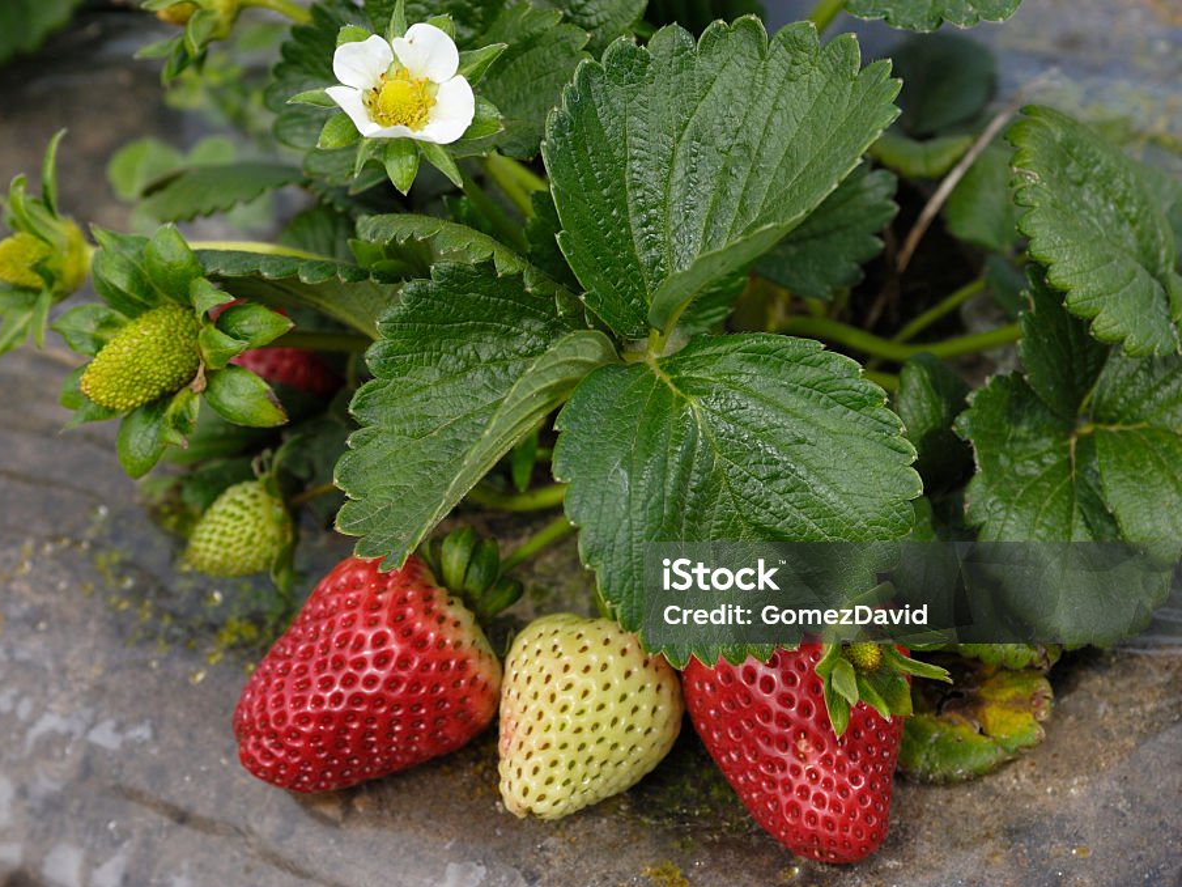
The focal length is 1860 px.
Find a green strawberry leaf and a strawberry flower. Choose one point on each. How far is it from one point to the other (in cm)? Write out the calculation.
Green strawberry leaf: at (728, 454), depth ≈ 30.1 cm
Strawberry flower: at (404, 86), depth ≈ 30.7 cm
Offset in the image plane ≈ 8.0 cm
Depth offset = 30.7 - 30.1 = 0.6 cm
Straight-line distance = sqrt(offset in the image plane^2 + depth offset^2) = sqrt(8.0^2 + 0.6^2) = 8.0 cm
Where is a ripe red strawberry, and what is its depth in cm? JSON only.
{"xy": [368, 680], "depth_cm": 32.1}
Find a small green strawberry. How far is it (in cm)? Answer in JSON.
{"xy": [579, 714], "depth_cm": 31.4}
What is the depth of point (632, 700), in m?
0.318
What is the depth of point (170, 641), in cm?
37.1
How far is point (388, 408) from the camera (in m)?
0.304
